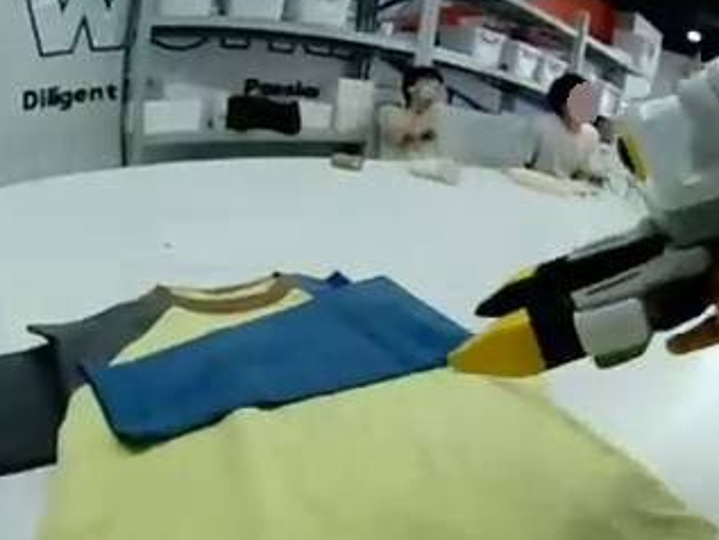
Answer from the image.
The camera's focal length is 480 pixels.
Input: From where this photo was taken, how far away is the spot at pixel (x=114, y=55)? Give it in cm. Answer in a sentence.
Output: The depth of the spot at pixel (x=114, y=55) is 219.8 centimetres.
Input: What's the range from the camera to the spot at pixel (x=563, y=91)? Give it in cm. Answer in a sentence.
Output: The z-distance from the camera to the spot at pixel (x=563, y=91) is 217.7 centimetres.
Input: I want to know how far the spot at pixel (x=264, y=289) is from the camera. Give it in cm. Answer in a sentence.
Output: Measured from the camera, the spot at pixel (x=264, y=289) is 44.7 centimetres away.
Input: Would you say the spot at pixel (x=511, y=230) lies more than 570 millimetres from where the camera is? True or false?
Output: true
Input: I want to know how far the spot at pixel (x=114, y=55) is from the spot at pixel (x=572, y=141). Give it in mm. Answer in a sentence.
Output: The straight-line distance between the spot at pixel (x=114, y=55) and the spot at pixel (x=572, y=141) is 2430 millimetres.
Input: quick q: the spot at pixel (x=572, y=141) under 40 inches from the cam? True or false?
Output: false
